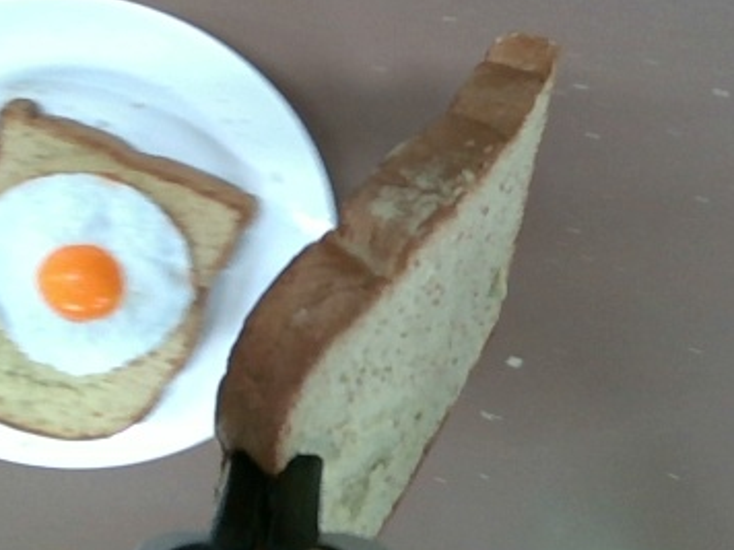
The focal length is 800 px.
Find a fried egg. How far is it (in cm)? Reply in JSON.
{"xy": [85, 266], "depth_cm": 33.2}
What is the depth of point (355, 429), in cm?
16.5
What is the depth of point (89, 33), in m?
0.310
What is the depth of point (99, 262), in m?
0.334
